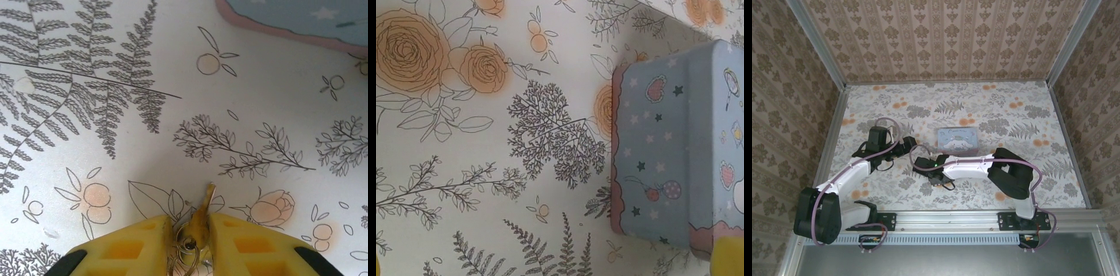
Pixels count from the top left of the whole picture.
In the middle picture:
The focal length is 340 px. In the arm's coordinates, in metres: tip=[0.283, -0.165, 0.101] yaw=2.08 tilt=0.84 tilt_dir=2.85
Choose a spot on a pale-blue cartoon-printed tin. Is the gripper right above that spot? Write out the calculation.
Pale-blue cartoon-printed tin: pixel (707, 147)
Where the gripper would land: (430, 216)
Gap right in the image ≈ 0.128 m
Gap up in the image ≈ 0.032 m
Image right, in the arm's axes = (cos(yaw), sin(yaw)) = (cos(2.08), sin(2.08)) = (-0.487, 0.873)
Image up, in the arm's axes = (-sin(yaw), cos(yaw)) = (-0.873, -0.487)
Move = gap right · image right + gap up · image up = 0.128 · (-0.487, 0.873) + 0.032 · (-0.873, -0.487) = (-0.090, 0.096) m
Goal = tip + move = (0.283, -0.165) + (-0.090, 0.096) = (0.193, -0.069) m
Distance to move = √((-0.090)² + 0.096²) = 0.132 m
Lined up (within 0.02 m)? 0.132 ≥ 0.02, so no
